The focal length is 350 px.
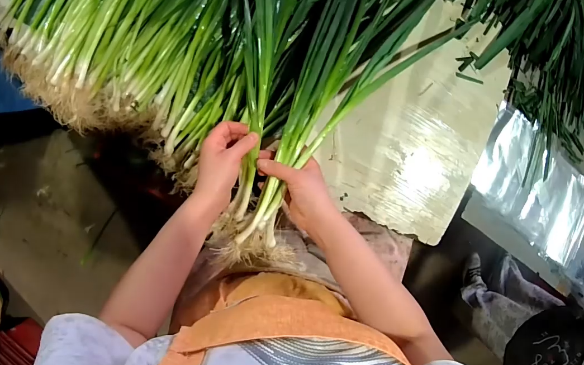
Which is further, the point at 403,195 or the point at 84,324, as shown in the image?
the point at 403,195

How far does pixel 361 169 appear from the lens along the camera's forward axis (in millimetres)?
588

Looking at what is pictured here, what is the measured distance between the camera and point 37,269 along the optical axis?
1416 mm

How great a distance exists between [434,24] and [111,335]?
69.9 centimetres

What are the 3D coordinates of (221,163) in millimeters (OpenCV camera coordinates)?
(-85, -24, 415)

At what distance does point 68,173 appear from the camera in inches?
51.39

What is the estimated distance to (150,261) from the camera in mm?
366

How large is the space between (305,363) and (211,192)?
0.780 ft

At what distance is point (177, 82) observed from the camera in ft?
1.743

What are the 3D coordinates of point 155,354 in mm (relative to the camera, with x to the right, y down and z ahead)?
(-107, 142, 241)

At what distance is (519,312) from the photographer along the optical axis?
1.036 m

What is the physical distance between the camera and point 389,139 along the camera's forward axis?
58.6 centimetres

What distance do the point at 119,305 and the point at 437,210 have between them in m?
0.537

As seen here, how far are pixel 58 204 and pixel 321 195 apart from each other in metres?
1.426

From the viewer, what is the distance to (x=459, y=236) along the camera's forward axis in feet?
4.502

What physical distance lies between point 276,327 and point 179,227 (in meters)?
0.194

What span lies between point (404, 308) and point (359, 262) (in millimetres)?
83

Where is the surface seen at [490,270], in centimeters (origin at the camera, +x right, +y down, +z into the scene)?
(96.0, 40.3, 141.0)

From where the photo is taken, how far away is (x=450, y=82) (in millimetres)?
580
